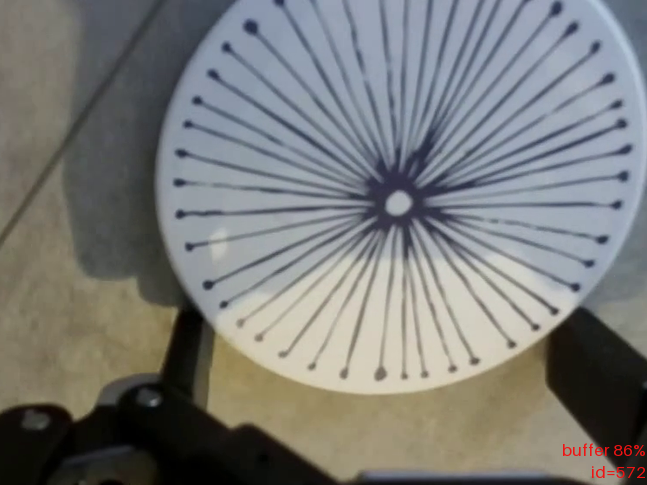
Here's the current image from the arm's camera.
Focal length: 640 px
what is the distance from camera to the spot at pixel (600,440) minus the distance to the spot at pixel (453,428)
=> -3.3 cm
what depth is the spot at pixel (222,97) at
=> 12.4 cm
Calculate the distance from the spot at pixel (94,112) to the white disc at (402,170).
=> 6.6 cm
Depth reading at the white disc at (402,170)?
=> 13.3 cm
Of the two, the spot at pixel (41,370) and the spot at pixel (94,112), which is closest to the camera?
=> The spot at pixel (94,112)
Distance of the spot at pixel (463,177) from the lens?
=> 13.4 cm
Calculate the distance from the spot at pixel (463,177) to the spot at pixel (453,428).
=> 7.6 cm
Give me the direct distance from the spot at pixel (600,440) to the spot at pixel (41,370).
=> 13.2 cm
